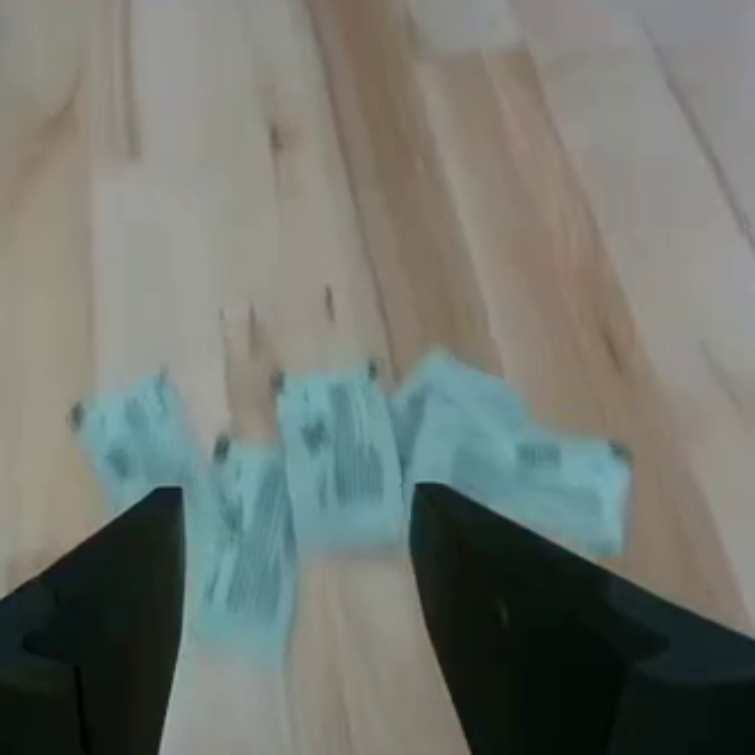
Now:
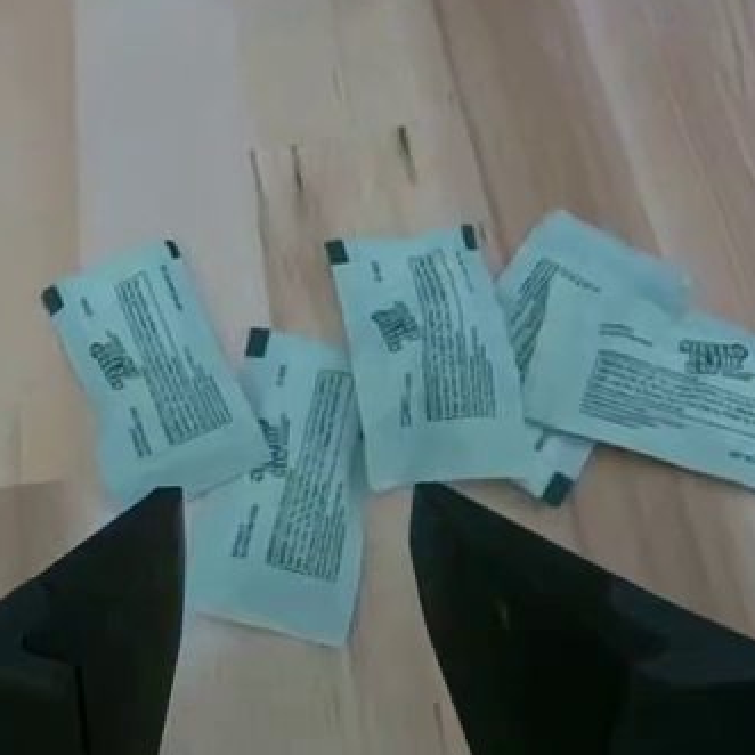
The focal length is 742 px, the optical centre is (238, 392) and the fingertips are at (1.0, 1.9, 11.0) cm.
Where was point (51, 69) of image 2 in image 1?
[76, 245]
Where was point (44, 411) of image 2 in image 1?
[71, 497]
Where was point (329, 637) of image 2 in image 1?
[269, 667]
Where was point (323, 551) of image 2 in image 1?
[266, 601]
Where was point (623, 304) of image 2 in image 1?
[476, 417]
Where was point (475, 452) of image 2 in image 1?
[370, 527]
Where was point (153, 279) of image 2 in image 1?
[151, 402]
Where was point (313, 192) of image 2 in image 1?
[263, 337]
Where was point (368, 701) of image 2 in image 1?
[299, 724]
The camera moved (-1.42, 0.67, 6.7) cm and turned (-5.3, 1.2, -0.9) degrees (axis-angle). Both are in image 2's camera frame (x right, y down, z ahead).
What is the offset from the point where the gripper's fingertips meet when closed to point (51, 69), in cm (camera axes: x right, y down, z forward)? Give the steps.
In image 1: (76, 245)
Lens distortion: small
Corrected for the turn = (76, 245) rotated by (5.3, -1.2, 0.9) degrees = (59, 168)
Parallax in y = 168 - 69 = 99 px
Pixels from centre = 168 - 392 = -224 px
Depth = (focal length × move down - pixels from centre × move ahead) / parallax = (742 × 0.67 - (-224) × 6.7) / 99 = (497.14 - (-1500.8)) / 99 = 1997.94 / 99 = 20.2 cm
Right of the camera = (x - centre x) × depth / focal length = (51 - 238) × 20.2 / 742 = -5.1 cm
Down from the camera = (y - centre y) × depth / focal length = (69 - 392) × 20.2 / 742 = -8.8 cm
Offset = (right, down, depth) - fingertips = (-5.1, -8.8, 20.2) - (1.0, 1.9, 11.0) = (-6.1, -10.7, 9.2) cm
Between the fingers? no
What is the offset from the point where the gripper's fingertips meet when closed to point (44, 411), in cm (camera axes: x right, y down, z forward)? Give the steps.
In image 1: (71, 497)
Lens distortion: small, but the parallax is too slight for a reliable depth
Depth ≈ 16.3 cm
Right of the camera = (x - centre x) × depth / focal length = (44 - 238) × 16.3 / 742 = -4.3 cm
Down from the camera = (y - centre y) × depth / focal length = (411 - 392) × 16.3 / 742 = 0.4 cm
Offset = (right, down, depth) - fingertips = (-4.3, 0.4, 16.3) - (1.0, 1.9, 11.0) = (-5.3, -1.5, 5.3) cm
Between the fingers? no
